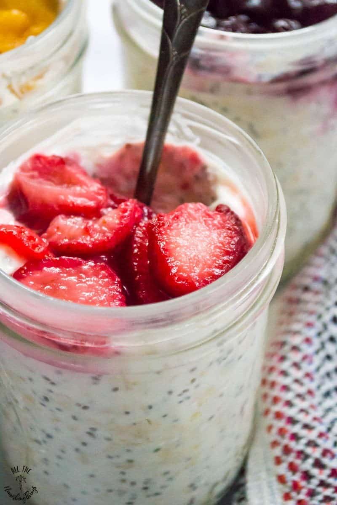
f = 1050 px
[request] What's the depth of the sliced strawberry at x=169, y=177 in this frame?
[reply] 280 millimetres
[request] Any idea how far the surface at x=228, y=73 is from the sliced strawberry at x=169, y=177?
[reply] 36 millimetres
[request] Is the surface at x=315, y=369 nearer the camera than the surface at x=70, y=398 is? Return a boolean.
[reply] false
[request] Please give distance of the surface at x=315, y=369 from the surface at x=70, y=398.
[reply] 86 millimetres
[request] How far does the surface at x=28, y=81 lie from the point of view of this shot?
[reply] 303 millimetres
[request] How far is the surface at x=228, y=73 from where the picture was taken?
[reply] 292 millimetres
